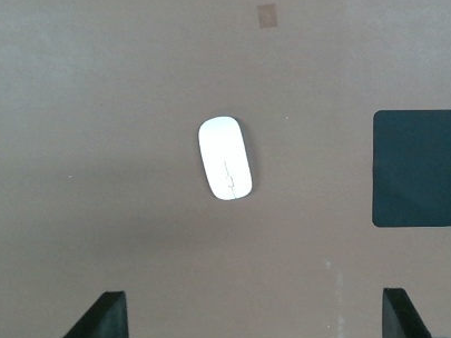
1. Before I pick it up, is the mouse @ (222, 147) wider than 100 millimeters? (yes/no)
No.
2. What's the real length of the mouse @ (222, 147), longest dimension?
~111 millimeters.
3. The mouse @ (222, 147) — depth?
~572 millimeters.
